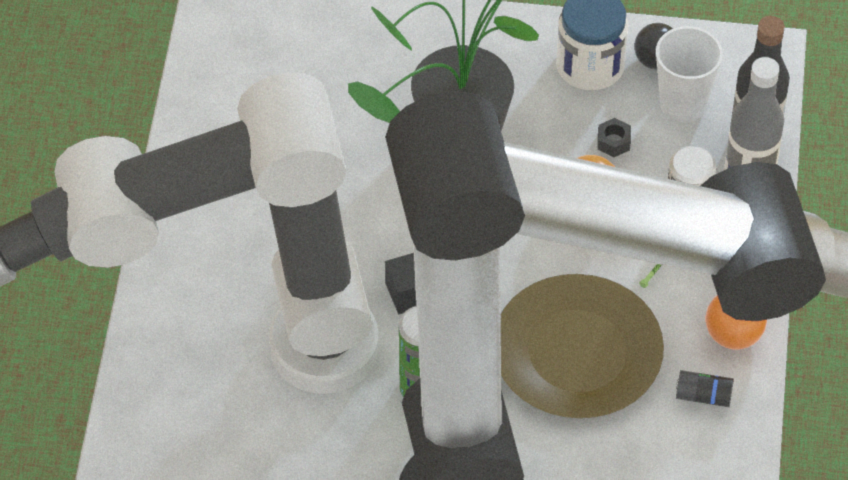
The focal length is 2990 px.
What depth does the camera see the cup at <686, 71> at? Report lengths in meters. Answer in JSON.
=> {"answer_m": 3.6}
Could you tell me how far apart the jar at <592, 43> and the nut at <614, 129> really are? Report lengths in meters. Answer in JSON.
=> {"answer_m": 0.1}
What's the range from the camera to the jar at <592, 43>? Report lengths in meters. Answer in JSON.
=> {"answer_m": 3.5}
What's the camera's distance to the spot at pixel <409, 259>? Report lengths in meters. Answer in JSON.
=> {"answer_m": 3.4}
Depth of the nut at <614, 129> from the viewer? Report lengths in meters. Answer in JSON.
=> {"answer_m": 3.6}
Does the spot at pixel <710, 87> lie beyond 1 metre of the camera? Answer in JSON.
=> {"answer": true}
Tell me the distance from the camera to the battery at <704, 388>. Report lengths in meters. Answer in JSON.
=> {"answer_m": 3.3}
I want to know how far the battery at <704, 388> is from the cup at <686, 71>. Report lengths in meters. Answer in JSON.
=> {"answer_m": 0.4}
